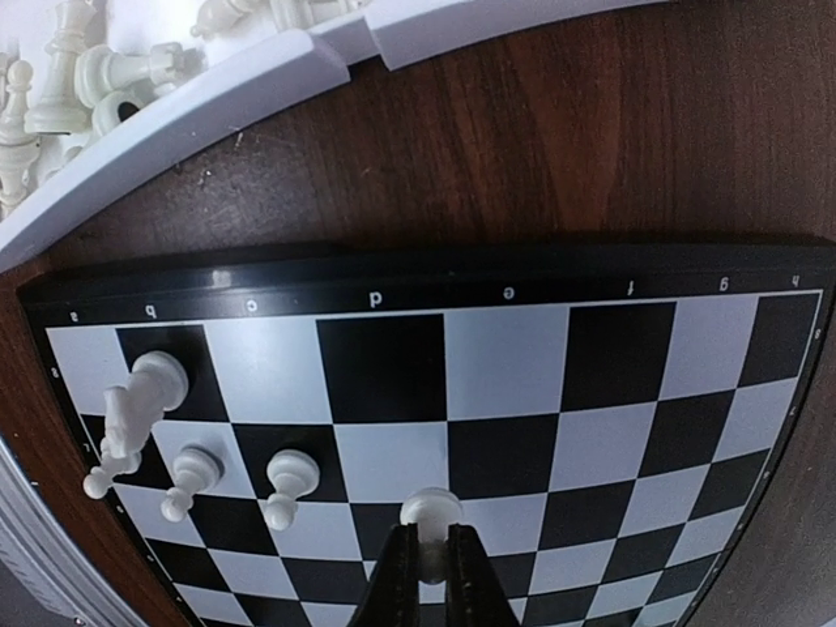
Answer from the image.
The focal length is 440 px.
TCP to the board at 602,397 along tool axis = 3.4 cm
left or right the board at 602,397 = right
